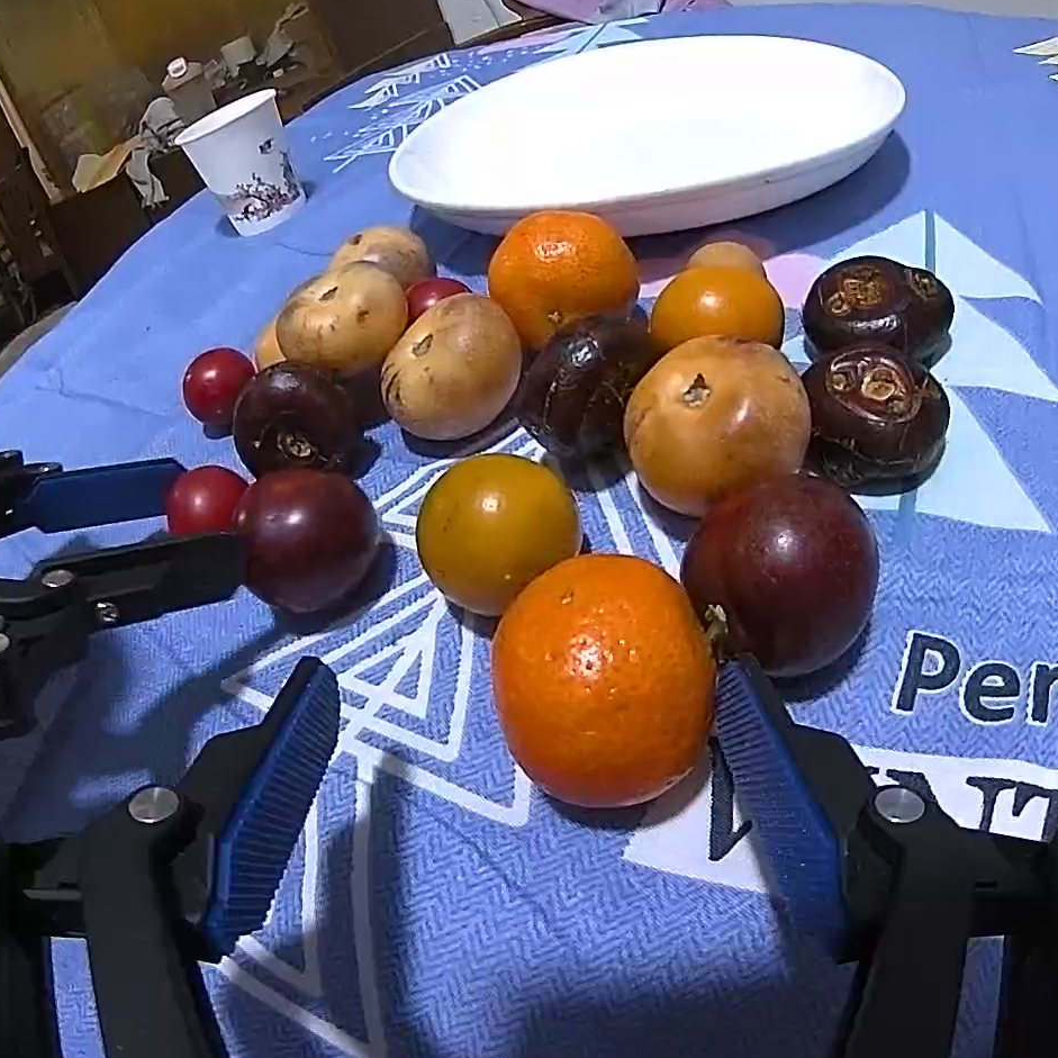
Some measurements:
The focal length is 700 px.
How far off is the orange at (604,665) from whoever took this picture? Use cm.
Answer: Seen from the camera, the orange at (604,665) lies at a depth of 11 centimeters.
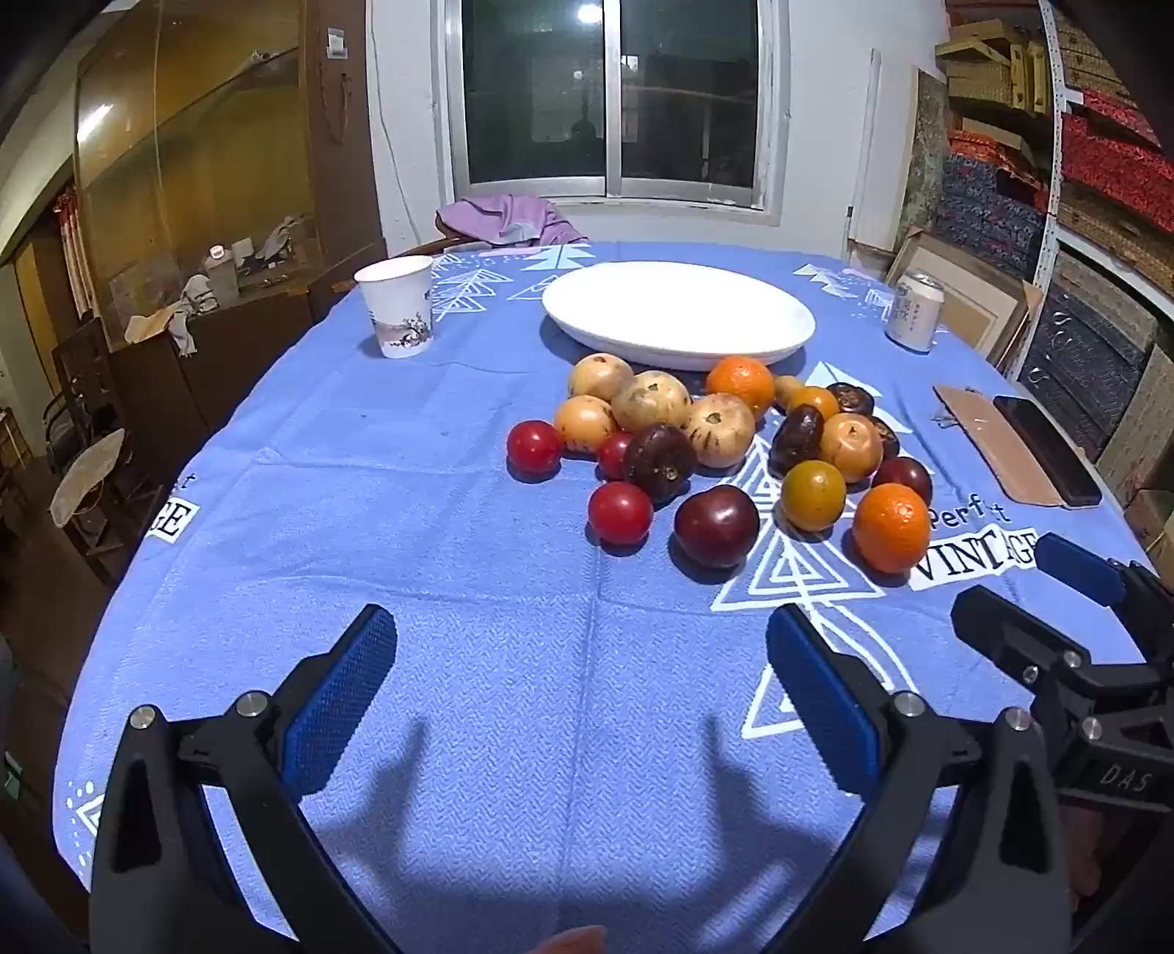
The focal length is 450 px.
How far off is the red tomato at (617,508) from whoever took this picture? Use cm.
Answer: Seen from the camera, the red tomato at (617,508) lies at a depth of 21 centimeters.
